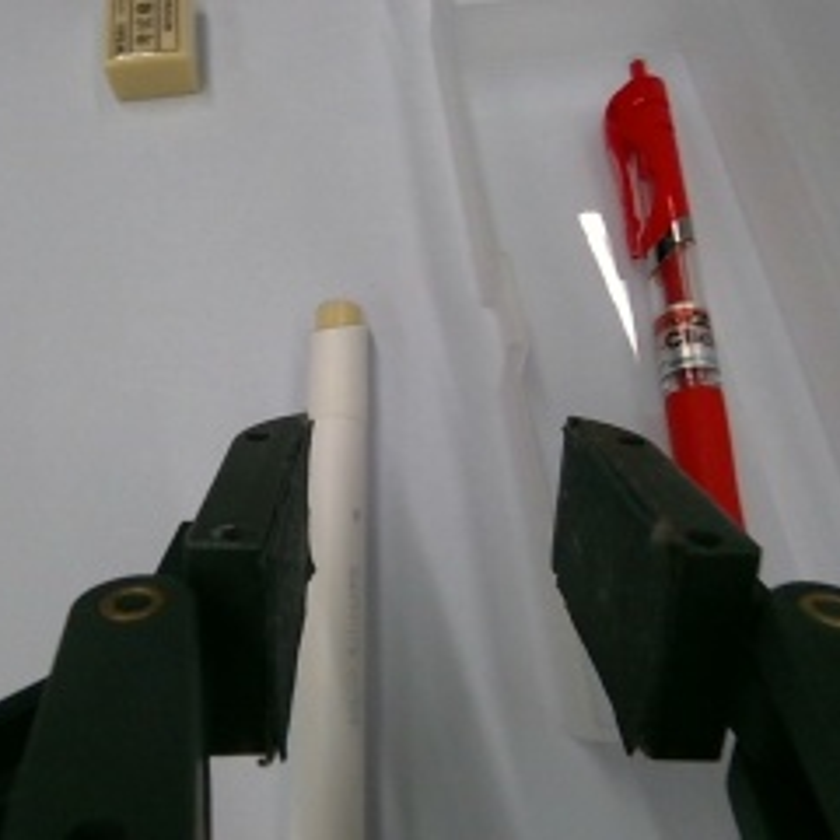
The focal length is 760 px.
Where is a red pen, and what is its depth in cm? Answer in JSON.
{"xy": [635, 120], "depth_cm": 18.3}
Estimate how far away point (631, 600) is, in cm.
7.8
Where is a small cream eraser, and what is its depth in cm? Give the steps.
Position in the image: (152, 64)
Edge pixels: (110, 50), (197, 50)
Apparent span = 197 − 110 = 87 px
Physical span ≈ 2.3 cm
Depth = focal length × physical span ÷ apparent span = 760 × 2.3 ÷ 87 = 20.1 cm
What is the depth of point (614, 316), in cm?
17.5
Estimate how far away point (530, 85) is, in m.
0.203
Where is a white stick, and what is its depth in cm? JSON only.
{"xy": [327, 670], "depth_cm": 13.8}
